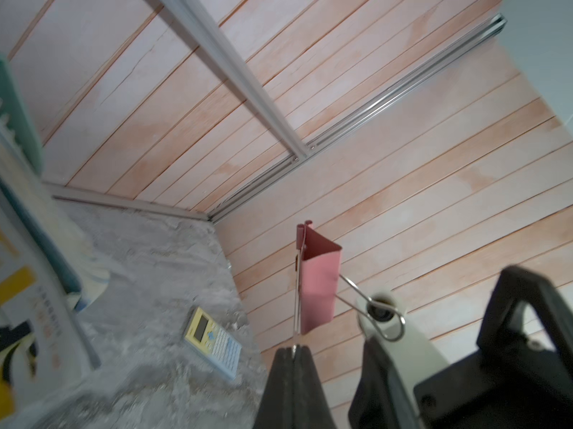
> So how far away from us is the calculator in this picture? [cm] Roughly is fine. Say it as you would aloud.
Fifty-four centimetres.
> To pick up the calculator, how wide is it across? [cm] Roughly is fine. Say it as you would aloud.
Eight centimetres.
